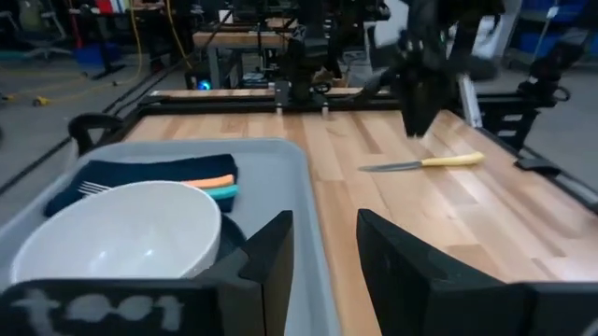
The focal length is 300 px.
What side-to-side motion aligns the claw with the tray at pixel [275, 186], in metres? left: 0.050m
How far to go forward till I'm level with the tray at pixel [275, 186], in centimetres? 32.0cm
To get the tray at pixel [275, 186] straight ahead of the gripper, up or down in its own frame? down
